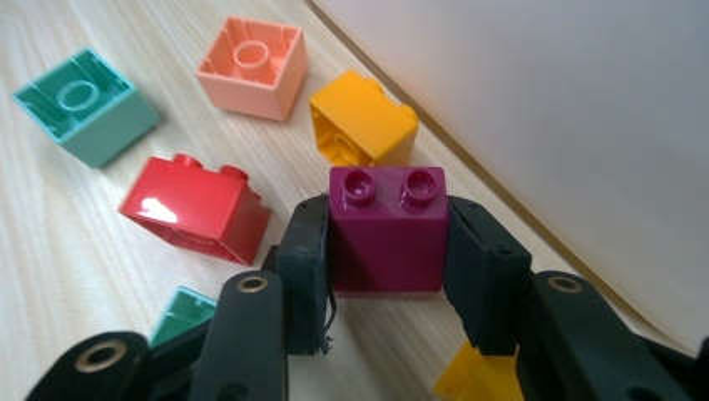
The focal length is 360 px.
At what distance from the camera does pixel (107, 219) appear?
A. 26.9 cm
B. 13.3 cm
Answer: B
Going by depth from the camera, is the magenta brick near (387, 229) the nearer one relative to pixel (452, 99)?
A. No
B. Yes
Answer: B
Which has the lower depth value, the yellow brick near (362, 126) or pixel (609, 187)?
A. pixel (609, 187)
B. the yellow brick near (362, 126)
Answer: A
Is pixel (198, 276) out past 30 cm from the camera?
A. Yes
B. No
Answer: B
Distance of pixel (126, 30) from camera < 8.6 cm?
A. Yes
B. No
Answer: B
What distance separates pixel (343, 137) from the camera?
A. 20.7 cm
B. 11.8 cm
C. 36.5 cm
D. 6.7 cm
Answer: B
